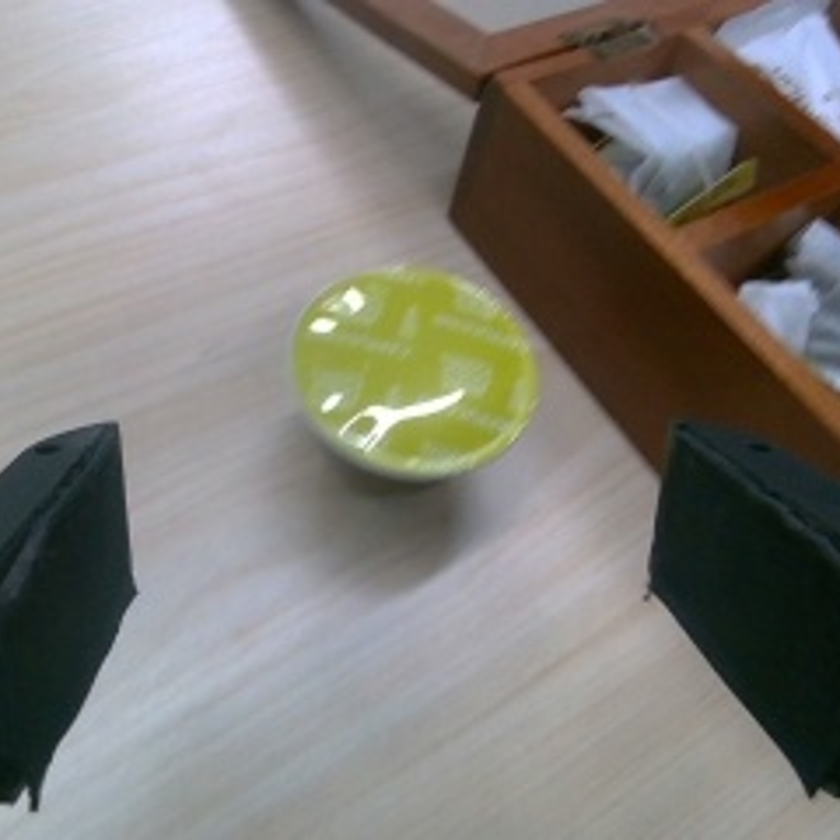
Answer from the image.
The real-world width of the green capsule is close to 5.1 centimetres.
Relative to the camera, the green capsule sits at a depth of 15.9 centimetres.
